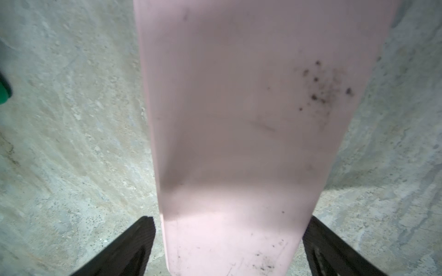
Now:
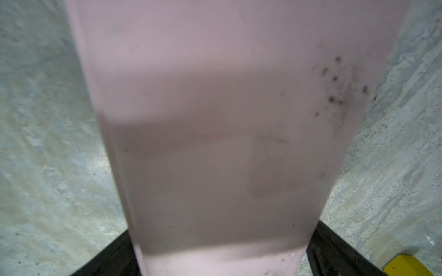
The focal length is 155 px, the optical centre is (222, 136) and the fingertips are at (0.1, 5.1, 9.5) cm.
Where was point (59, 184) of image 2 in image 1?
[95, 147]
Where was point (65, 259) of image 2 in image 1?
[110, 206]
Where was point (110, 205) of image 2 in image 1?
[125, 164]
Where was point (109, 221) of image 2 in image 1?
[127, 177]
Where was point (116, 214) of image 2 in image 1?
[130, 172]
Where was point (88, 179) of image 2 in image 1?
[108, 143]
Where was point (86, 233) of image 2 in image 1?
[117, 186]
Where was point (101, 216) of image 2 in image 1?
[122, 173]
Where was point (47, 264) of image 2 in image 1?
[102, 208]
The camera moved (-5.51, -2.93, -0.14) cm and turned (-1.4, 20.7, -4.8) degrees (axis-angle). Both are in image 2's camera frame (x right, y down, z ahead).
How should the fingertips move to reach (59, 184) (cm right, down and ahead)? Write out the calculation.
Same point in image 1: (95, 147)
Lens distortion: small
Without the rotation = (95, 147) rotated by (1.4, -20.7, 4.8) degrees = (-47, 128)
Shift in x = -47 − 59 = -106 px
Pixels from centre = -47 − 222 = -269 px
Depth = (focal length × move right − pixels from centre × move ahead) / shift = (155 × (-5.51) − (-269) × (-0.14)) / (-106) = (-854.05 − 37.66) / (-106) = -891.71 / (-106) = 8.4 cm
Right of the camera ≈ -8.9 cm
Down from the camera ≈ 2.4 cm
From the fingertips = (right, down, depth) − fingertips = (-8.9, 2.4, 8.4) − (0.1, 5.1, 9.5) = (-9.0, -2.7, -1.1) cm
Between the fingers? no
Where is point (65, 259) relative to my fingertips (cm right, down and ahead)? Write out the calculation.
Same point in image 1: (110, 206)
Lens distortion: small
Without the rotation = (110, 206) rotated by (1.4, -20.7, 4.8) degrees = (-19, 217)
Shift in x = -19 − 65 = -84 px
Pixels from centre = -19 − 222 = -241 px
Depth = (focal length × move right − pixels from centre × move ahead) / shift = (155 × (-5.51) − (-241) × (-0.14)) / (-84) = (-854.05 − 33.74) / (-84) = -887.79 / (-84) = 10.6 cm
Right of the camera ≈ -10.7 cm
Down from the camera ≈ 7.8 cm
From the fingertips = (right, down, depth) − fingertips = (-10.7, 7.8, 10.6) − (0.1, 5.1, 9.5) = (-10.8, 2.7, 1.1) cm
Between the fingers? no
